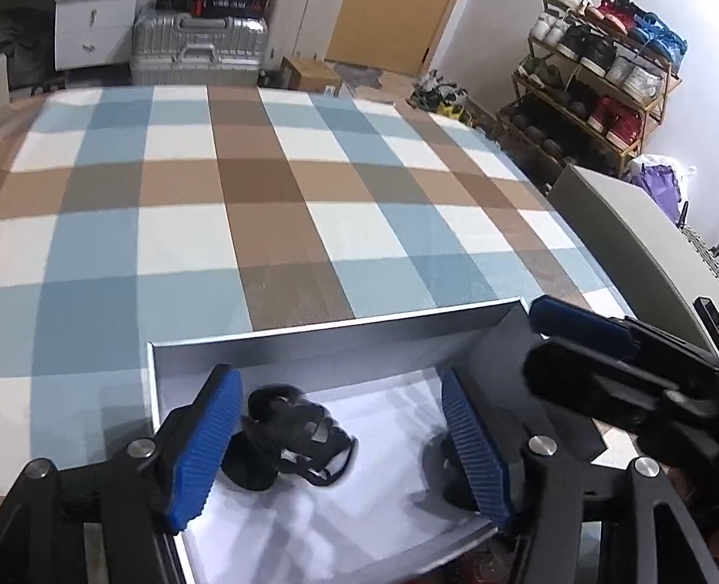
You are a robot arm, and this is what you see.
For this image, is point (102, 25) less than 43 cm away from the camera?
No.
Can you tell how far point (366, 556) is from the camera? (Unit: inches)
5.7 in.
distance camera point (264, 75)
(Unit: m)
1.367 m.
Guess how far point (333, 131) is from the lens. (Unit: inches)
15.4 in.
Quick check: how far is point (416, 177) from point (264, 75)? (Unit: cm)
133.2 cm.
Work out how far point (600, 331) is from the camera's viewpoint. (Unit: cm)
15.2 cm.
